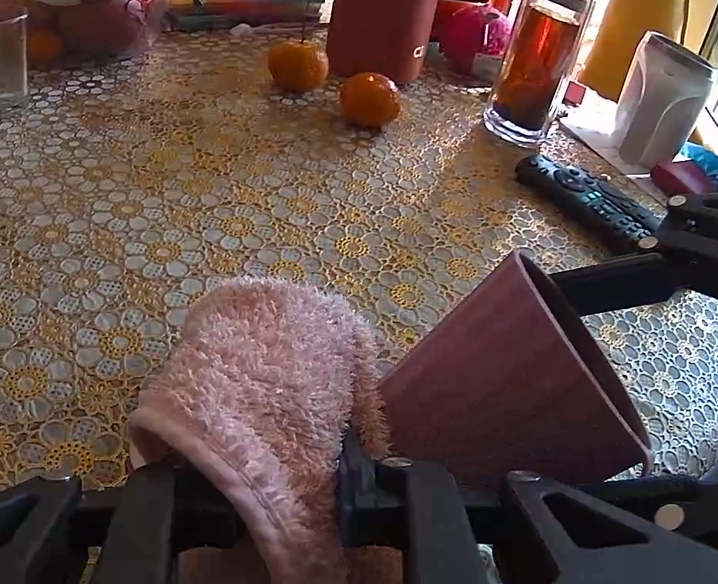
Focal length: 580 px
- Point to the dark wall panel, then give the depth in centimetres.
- I can't tell, because I don't see any dark wall panel.
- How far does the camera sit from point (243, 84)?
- Around 47.7 centimeters.
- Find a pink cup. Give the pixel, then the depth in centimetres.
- (511, 377), 14.1 centimeters
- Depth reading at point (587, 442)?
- Around 13.4 centimeters.
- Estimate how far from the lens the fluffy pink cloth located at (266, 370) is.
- Around 12.6 centimeters.
